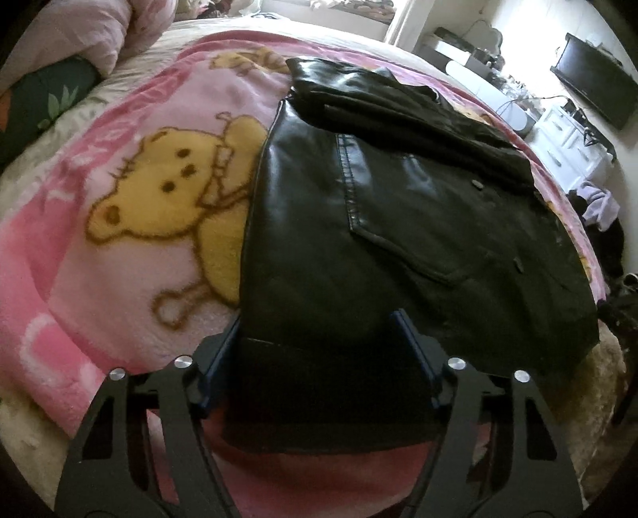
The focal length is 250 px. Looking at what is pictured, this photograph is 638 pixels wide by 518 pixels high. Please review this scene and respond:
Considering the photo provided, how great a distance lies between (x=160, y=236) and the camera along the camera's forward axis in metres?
0.123

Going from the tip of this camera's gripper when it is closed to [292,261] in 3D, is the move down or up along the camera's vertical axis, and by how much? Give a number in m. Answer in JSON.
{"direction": "up", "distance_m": 0.031}

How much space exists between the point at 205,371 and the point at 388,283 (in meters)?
0.097

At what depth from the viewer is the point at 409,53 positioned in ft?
3.772

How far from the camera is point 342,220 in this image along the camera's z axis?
137mm

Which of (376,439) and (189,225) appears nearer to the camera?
(376,439)

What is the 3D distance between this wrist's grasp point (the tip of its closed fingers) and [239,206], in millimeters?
85

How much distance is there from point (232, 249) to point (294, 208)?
0.137ft

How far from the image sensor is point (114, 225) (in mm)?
115

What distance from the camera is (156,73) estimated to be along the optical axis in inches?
11.13

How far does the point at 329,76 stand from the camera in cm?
24.9

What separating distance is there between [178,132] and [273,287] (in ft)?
0.618

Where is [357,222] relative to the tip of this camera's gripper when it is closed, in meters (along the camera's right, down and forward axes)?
(0.023, -0.052, 0.009)

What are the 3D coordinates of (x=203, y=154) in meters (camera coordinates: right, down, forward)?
(-0.092, -0.080, 0.170)

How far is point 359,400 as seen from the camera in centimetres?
9.0

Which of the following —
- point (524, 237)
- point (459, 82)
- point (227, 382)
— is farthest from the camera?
point (459, 82)

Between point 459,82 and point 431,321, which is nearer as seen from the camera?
point 431,321

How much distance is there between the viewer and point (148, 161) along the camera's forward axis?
0.155 meters

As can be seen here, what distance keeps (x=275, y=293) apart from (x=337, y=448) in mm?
73

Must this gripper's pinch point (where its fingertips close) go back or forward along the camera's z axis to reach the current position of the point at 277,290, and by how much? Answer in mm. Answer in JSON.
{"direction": "back", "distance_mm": 27}

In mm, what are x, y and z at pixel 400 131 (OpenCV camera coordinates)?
(89, -133, 234)

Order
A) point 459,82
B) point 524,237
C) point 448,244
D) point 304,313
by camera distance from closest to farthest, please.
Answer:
point 304,313 < point 448,244 < point 524,237 < point 459,82

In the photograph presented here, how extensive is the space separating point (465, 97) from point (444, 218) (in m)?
0.788

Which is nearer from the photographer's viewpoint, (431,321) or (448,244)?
(431,321)

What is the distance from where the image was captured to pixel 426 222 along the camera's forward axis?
0.159m

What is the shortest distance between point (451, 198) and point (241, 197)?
173mm

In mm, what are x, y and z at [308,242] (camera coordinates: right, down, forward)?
(-5, -5, 121)
